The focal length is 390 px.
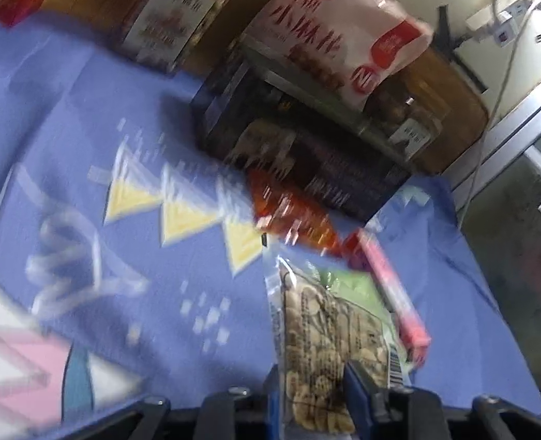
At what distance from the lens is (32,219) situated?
156mm

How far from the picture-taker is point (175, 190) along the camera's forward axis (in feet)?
0.820

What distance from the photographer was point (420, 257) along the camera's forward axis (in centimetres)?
40.4

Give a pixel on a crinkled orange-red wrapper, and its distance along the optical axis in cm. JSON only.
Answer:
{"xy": [292, 213], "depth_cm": 31.9}

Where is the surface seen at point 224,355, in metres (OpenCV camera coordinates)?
(-0.023, 0.064, 0.176)

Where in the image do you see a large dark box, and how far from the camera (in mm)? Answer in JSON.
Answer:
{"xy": [292, 146], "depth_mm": 319}

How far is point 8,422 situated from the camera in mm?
94

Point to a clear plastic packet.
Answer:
(331, 337)

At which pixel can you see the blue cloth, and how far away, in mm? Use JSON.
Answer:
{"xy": [54, 177], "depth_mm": 181}

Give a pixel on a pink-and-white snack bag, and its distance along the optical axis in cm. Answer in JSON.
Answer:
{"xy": [333, 32], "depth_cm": 43.8}

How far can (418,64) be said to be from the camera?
551 millimetres

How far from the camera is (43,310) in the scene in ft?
0.441

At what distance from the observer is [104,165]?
221 millimetres

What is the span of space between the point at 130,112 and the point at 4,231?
0.170 meters

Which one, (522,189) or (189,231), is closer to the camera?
(189,231)

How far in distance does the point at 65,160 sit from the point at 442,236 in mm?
541

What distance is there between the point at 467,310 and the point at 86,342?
42.9cm

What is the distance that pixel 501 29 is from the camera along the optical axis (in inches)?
18.39

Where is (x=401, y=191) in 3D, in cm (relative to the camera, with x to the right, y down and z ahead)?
(20.8, -5.0, 59.6)

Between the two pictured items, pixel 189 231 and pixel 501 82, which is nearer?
pixel 189 231

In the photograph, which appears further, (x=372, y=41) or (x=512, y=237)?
(x=512, y=237)

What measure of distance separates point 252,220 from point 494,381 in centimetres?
31.3
